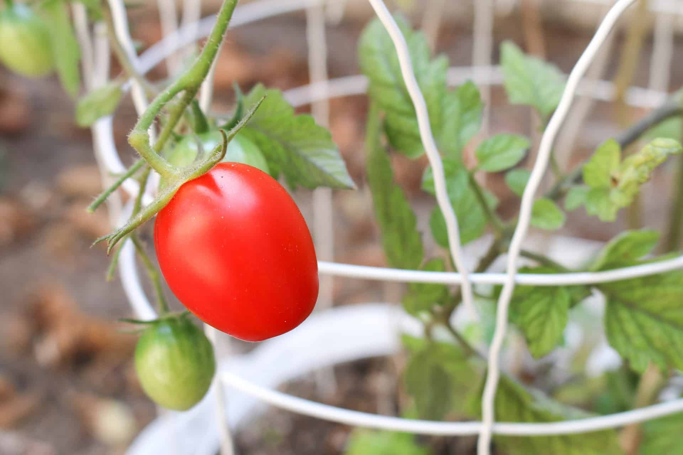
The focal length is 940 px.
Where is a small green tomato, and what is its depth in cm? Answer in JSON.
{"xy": [175, 363], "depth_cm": 29.8}
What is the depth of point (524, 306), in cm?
32.8
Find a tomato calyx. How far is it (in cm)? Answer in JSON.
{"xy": [171, 177], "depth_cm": 23.9}
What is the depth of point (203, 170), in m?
0.236
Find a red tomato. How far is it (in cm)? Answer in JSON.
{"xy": [238, 252], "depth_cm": 23.5}
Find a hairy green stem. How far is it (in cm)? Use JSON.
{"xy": [151, 274], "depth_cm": 29.4}
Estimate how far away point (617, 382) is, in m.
0.460
